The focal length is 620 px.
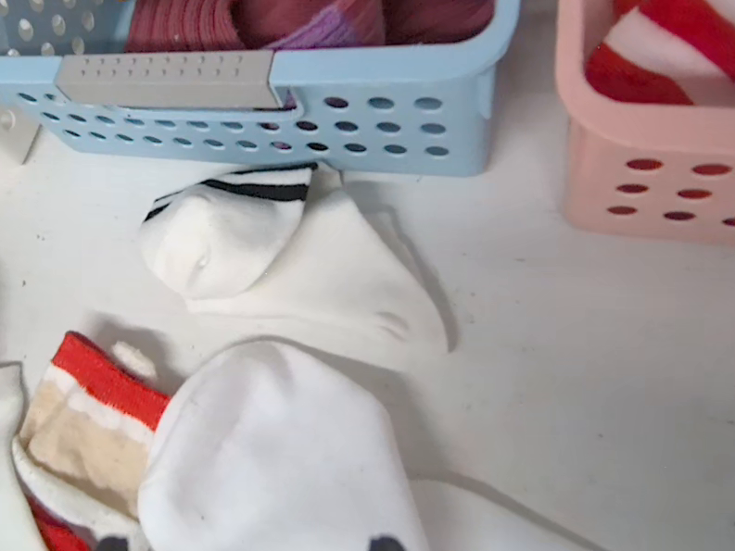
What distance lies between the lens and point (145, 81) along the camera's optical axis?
184mm

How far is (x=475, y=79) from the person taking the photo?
7.11 inches

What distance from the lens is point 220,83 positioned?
17.9 cm

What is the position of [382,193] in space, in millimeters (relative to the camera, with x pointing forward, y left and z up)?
(253, -4, 31)

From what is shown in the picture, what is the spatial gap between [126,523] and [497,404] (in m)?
0.134

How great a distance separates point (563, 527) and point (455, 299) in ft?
0.236

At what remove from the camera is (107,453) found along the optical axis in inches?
9.05

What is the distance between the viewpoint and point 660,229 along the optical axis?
22.1cm

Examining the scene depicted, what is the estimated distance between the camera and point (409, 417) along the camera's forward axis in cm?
22.6

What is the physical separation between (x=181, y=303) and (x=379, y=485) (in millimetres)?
106

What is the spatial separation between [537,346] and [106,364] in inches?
6.09

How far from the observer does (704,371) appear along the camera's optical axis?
218 mm

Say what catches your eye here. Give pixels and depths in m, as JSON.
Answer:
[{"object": "loose white sock", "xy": [265, 425], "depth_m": 0.222}]

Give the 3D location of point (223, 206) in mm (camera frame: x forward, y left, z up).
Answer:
(224, 54, 24)

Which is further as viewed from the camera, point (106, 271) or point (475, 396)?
point (106, 271)

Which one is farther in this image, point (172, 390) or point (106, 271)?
point (106, 271)

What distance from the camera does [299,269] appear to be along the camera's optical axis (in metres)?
0.226
